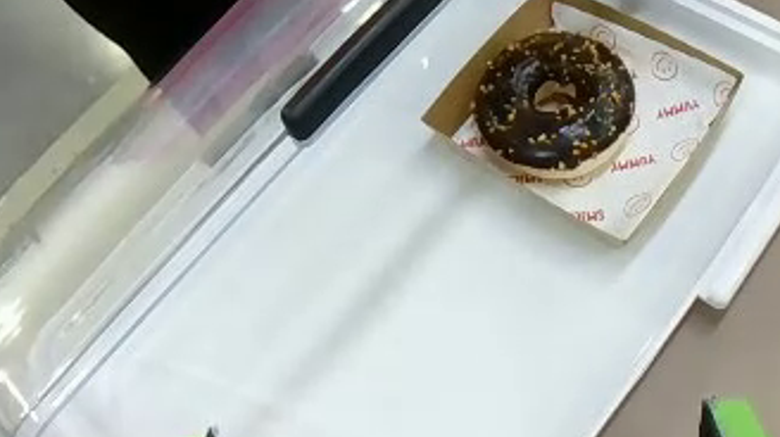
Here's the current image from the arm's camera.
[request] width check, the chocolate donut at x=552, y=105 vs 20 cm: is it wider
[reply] Nope.
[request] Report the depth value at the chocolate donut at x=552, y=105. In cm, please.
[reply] 49.1 cm.
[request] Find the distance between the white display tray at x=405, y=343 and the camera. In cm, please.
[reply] 46.1 cm.
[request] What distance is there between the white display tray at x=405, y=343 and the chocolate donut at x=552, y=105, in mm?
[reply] 158 mm.
